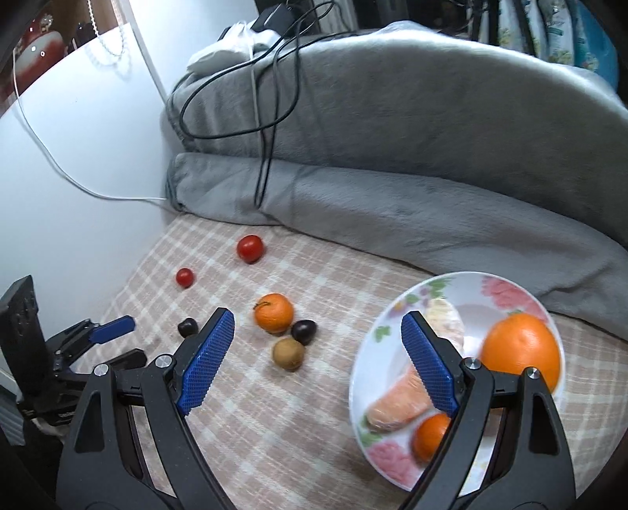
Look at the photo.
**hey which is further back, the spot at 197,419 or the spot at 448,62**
The spot at 197,419

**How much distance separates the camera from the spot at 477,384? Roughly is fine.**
Around 6 cm

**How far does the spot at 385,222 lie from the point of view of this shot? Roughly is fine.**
Around 21 cm

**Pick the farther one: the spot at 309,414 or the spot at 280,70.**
The spot at 280,70

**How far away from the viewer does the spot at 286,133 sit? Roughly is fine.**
Around 26 cm

